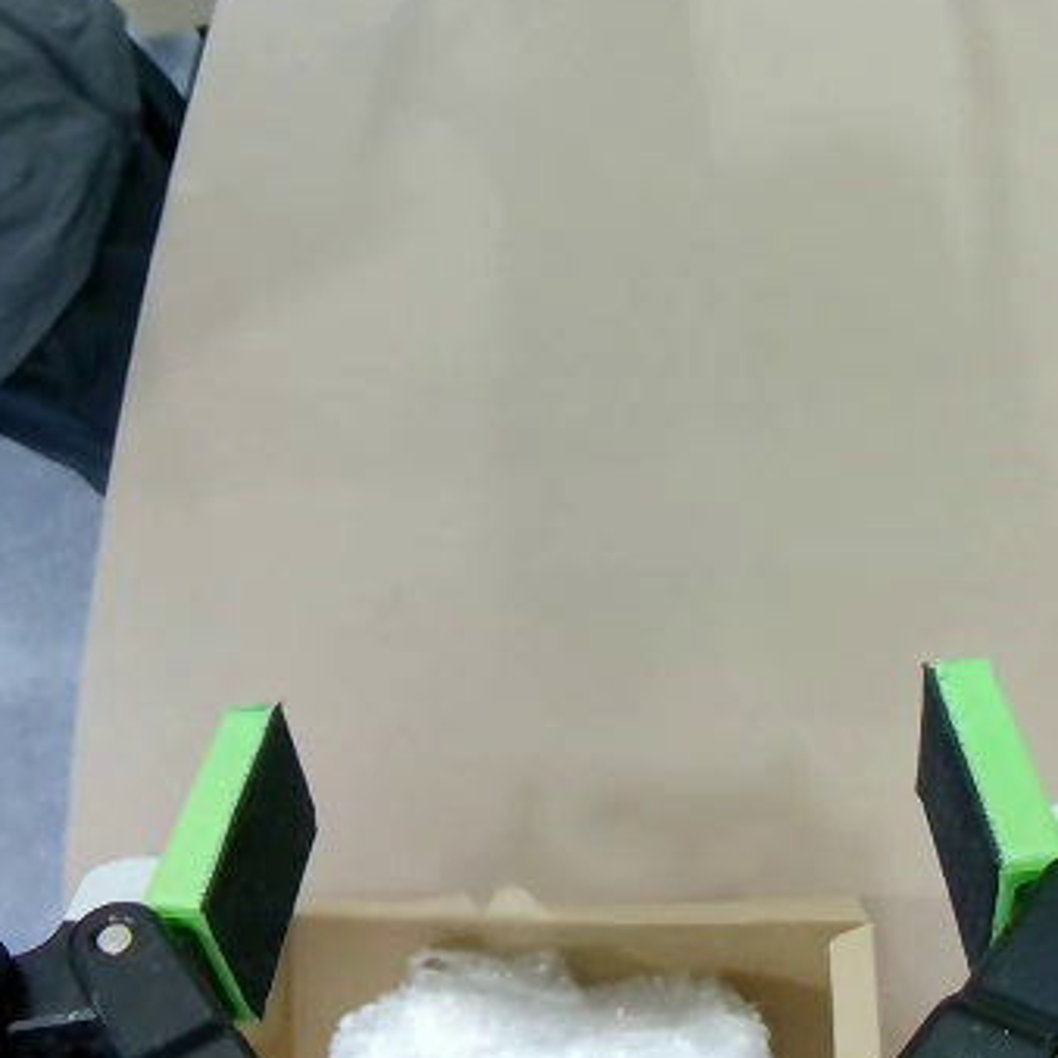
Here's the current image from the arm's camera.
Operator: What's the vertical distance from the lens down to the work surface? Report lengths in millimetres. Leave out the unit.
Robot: 470
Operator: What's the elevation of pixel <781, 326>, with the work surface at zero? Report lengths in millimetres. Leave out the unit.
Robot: 0
